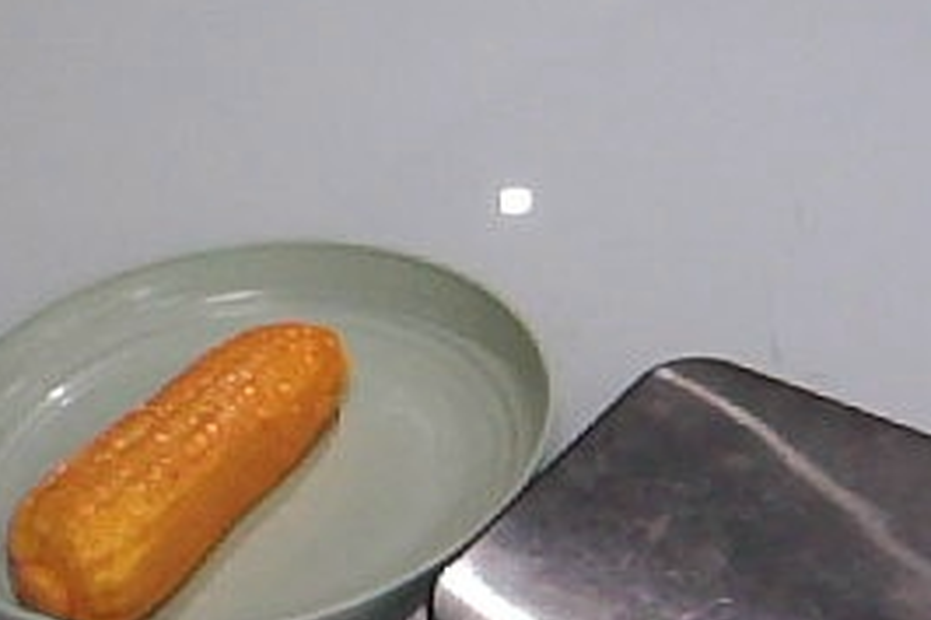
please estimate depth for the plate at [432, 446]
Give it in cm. approx. 55.3 centimetres
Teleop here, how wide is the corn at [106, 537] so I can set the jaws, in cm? approx. 4.5 centimetres
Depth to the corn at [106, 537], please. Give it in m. approx. 0.473 metres
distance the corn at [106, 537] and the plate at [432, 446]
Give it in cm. approx. 11.4 centimetres
